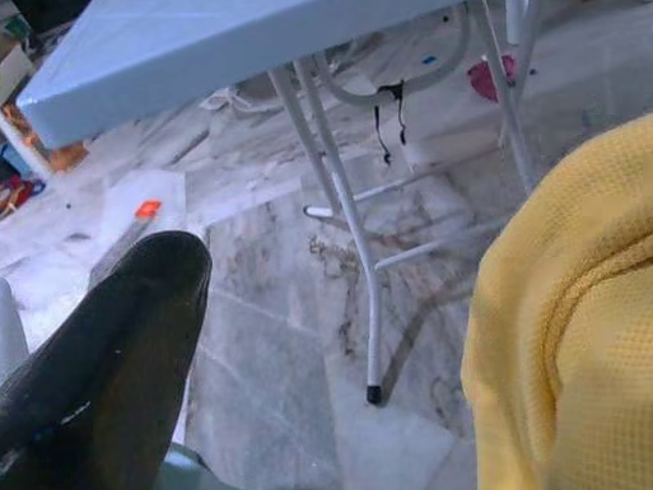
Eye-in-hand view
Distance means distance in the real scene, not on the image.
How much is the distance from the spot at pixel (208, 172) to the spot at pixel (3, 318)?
About 1117 mm.
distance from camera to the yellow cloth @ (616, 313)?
About 69 mm.
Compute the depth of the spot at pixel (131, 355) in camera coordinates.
About 69 mm.
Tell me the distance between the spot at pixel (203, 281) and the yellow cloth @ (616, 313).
About 68 mm.
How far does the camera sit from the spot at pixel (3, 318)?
About 466 mm.
